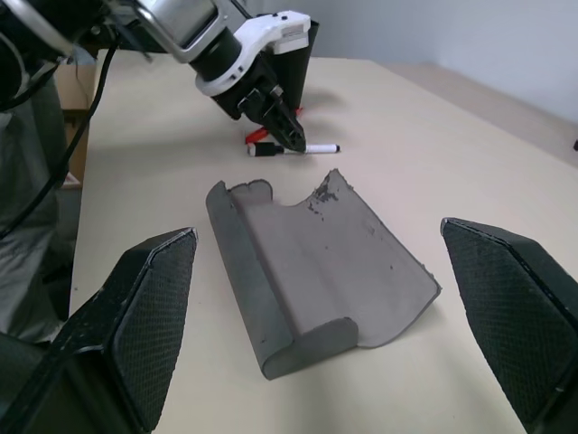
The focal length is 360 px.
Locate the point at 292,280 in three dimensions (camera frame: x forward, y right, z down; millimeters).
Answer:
(238, 6, 43)

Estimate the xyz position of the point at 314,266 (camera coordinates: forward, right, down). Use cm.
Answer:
(25.5, 2.2, 3.5)

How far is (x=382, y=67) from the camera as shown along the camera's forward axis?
0.801 meters

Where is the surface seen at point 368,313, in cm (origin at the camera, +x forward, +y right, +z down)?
(22.6, 5.4, 6.1)

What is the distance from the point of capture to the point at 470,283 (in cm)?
8.7

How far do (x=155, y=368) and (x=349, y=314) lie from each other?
17.0 cm

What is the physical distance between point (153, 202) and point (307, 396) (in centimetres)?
20.1

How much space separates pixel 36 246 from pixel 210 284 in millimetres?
771

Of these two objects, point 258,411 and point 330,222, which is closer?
point 258,411

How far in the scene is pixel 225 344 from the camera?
0.650 ft

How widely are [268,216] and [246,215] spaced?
0.062ft

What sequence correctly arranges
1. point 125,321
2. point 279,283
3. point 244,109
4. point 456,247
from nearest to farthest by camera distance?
1. point 125,321
2. point 456,247
3. point 279,283
4. point 244,109

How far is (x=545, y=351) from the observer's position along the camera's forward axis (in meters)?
0.063

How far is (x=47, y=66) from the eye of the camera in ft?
0.911

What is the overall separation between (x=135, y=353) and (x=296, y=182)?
0.988 ft

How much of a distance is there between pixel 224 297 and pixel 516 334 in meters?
0.179

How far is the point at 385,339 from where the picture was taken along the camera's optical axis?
21.3 cm

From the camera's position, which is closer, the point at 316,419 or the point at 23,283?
the point at 316,419

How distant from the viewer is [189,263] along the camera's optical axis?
94 millimetres

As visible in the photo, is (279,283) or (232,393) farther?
(279,283)

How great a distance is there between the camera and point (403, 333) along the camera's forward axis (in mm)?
217

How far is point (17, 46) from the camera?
0.838 ft

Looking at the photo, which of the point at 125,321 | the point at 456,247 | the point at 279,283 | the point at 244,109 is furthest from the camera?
the point at 244,109
